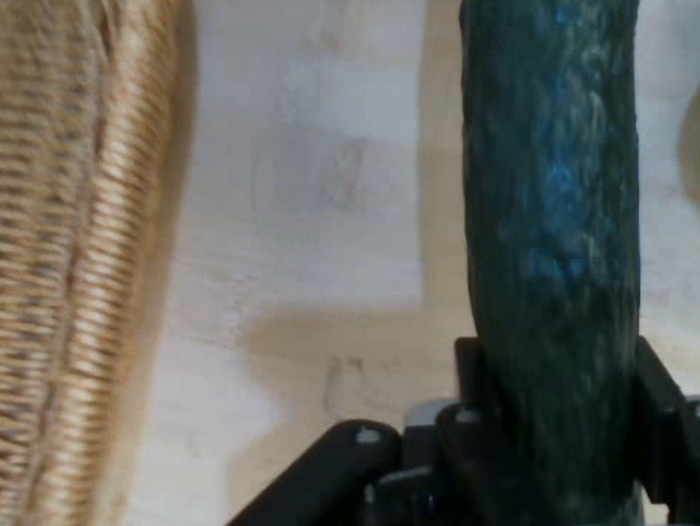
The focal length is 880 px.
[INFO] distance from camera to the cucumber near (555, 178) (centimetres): 14.4
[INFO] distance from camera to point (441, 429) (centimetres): 13.3
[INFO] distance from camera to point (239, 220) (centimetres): 28.1
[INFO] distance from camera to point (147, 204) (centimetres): 21.7
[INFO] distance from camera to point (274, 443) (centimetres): 27.3
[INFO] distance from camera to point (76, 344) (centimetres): 20.1
